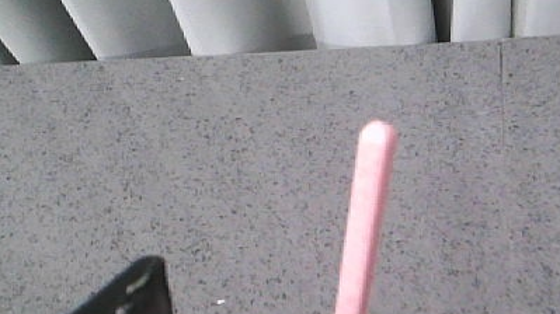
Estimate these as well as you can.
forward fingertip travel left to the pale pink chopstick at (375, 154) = 43 mm
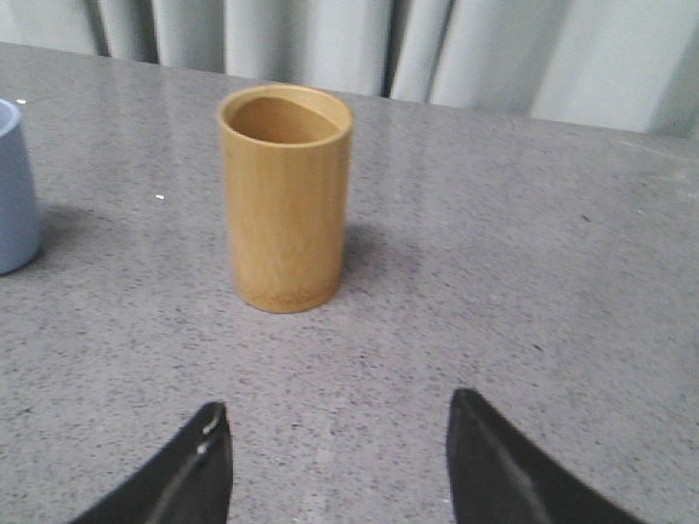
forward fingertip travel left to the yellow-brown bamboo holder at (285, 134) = 307 mm
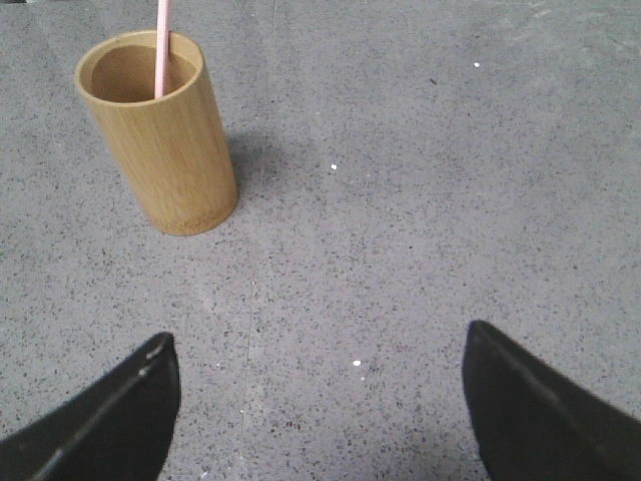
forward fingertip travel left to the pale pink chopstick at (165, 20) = 255 mm
